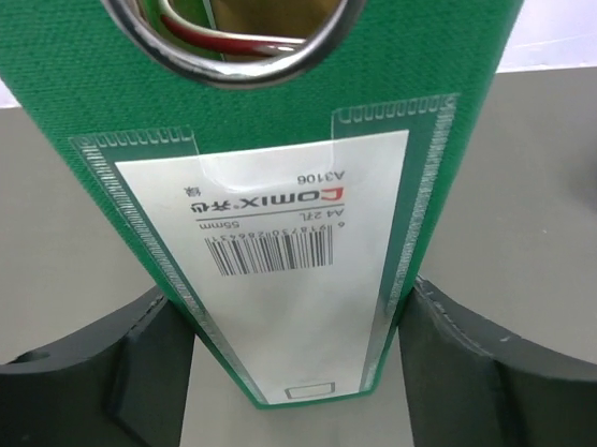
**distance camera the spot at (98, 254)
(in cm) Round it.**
30

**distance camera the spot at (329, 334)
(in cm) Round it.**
13

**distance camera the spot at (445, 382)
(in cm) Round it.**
9

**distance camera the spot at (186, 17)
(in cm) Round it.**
7

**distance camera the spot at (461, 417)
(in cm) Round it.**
8

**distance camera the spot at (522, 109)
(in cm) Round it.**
34

